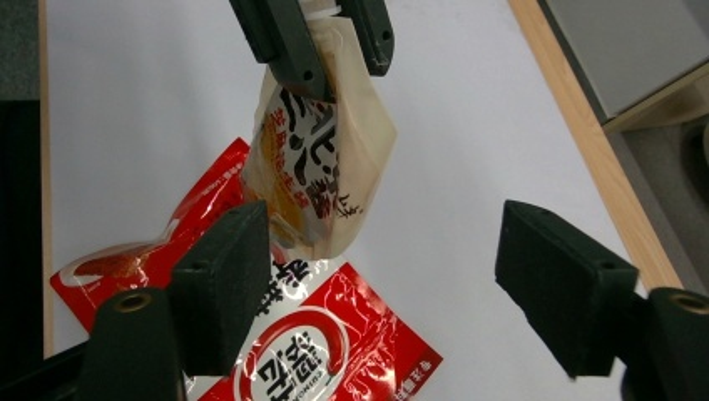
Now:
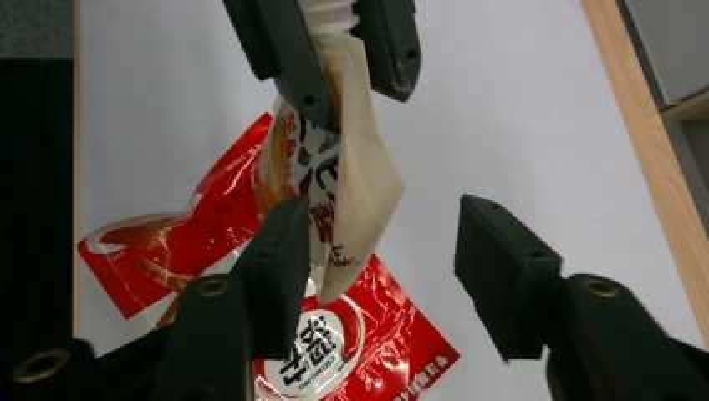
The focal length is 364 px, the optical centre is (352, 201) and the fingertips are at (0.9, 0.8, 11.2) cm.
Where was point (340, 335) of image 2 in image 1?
[324, 349]
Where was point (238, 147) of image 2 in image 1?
[213, 172]
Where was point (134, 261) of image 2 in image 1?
[111, 291]
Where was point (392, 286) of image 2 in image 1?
[371, 297]
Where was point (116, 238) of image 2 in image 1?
[91, 268]
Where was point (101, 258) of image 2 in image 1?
[75, 290]
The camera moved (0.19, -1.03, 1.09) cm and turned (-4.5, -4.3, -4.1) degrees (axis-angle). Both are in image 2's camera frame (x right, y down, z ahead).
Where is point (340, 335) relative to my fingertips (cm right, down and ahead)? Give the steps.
In image 1: (324, 349)
Lens distortion: small
With the camera's turn undone = (324, 349) rotated by (4.5, 4.3, 4.1) degrees = (343, 315)
Shift in y = 315 - 335 = -20 px
Pixels from centre = 315 - 201 = 114 px
Depth = (focal length × move down - pixels from centre × move ahead) / shift = (364 × (-1.03) - 114 × 1.09) / (-20) = (-374.92 - 124.26) / (-20) = -499.18 / (-20) = 25.0 cm
Right of the camera = (x - centre x) × depth / focal length = (340 - 352) × 25.0 / 364 = -0.8 cm
Down from the camera = (y - centre y) × depth / focal length = (335 - 201) × 25.0 / 364 = 9.2 cm
Offset = (right, down, depth) - fingertips = (-0.8, 9.2, 25.0) - (0.9, 0.8, 11.2) = (-1.7, 8.4, 13.8) cm
Between the fingers? no
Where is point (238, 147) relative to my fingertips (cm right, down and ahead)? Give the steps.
In image 1: (213, 172)
Lens distortion: small
With the camera's turn undone = (213, 172) rotated by (4.5, 4.3, 4.1) degrees = (246, 135)
Shift in y = 135 - 147 = -12 px
Pixels from centre = 135 - 201 = -66 px
Depth = (focal length × move down - pixels from centre × move ahead) / shift = (364 × (-1.03) - (-66) × 1.09) / (-12) = (-374.92 - (-71.94)) / (-12) = -302.98 / (-12) = 25.2 cm
Right of the camera = (x - centre x) × depth / focal length = (238 - 352) × 25.2 / 364 = -7.9 cm
Down from the camera = (y - centre y) × depth / focal length = (147 - 201) × 25.2 / 364 = -3.7 cm
Offset = (right, down, depth) - fingertips = (-7.9, -3.7, 25.2) - (0.9, 0.8, 11.2) = (-8.8, -4.5, 14.0) cm
Between the fingers? no
